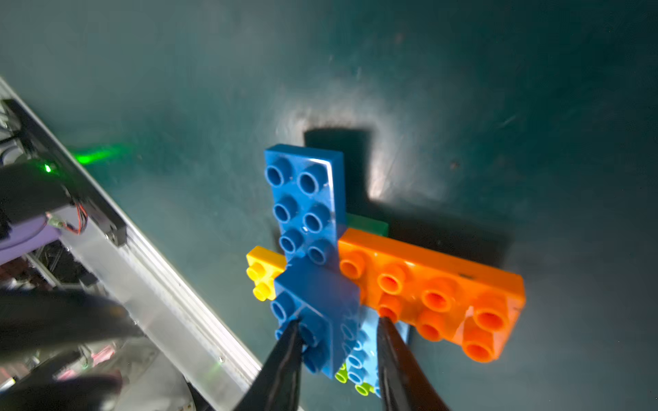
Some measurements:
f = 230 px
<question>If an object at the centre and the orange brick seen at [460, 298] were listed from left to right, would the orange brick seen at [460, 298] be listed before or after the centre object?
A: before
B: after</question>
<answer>B</answer>
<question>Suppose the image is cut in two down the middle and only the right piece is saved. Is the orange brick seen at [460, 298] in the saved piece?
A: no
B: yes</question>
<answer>B</answer>
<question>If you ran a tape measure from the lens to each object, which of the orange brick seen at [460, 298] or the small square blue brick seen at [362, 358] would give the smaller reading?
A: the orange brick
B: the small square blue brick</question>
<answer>A</answer>
